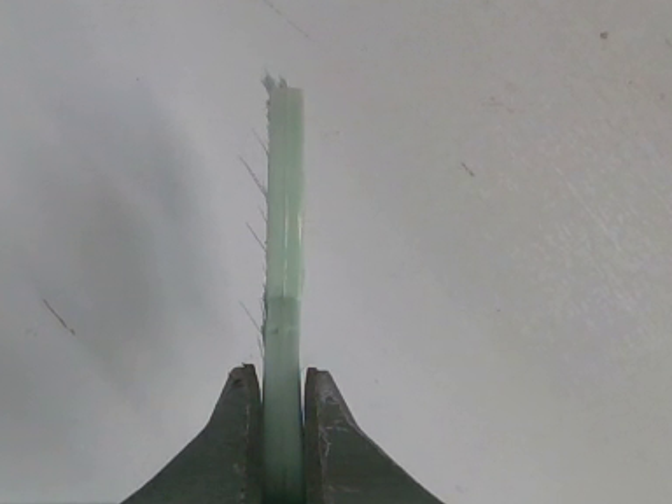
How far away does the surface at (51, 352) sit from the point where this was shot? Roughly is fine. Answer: 0.37 m
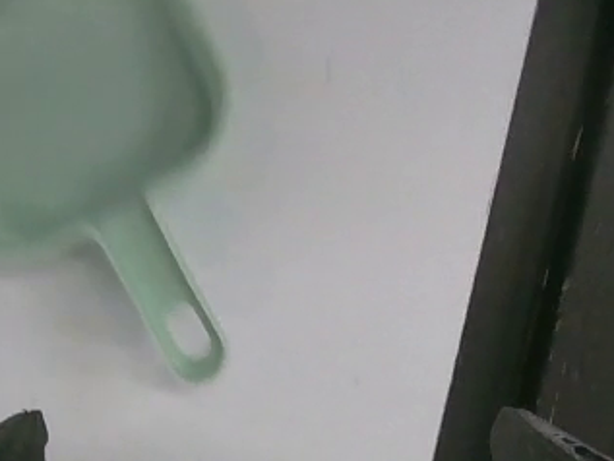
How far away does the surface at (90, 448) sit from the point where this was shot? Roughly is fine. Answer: 0.35 m
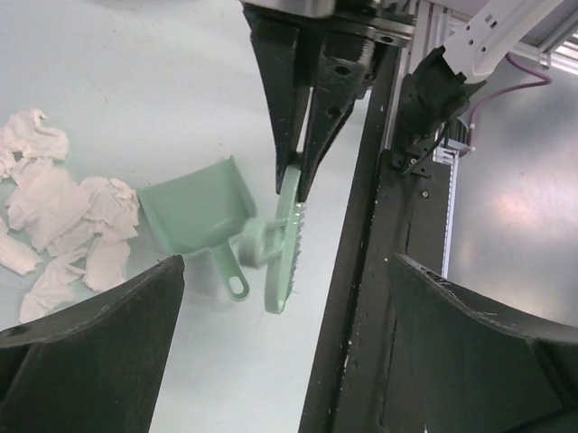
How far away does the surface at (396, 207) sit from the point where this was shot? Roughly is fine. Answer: 0.55 m
